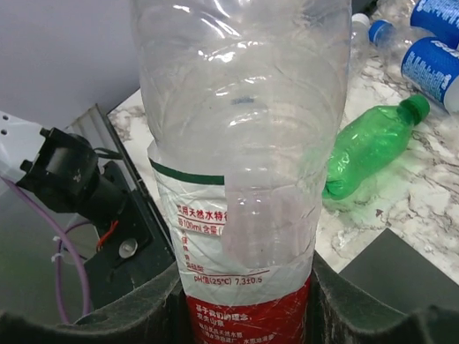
Which direction, left or right, do you sweep the green plastic bottle at (376, 138) to get it closer to the gripper, as the camera sees it?
a: right
b: left
Answer: b
From which side should air be blown at the green plastic bottle at (376, 138) to move it away from the photo's middle, right or left?
a: right
b: left
Answer: b
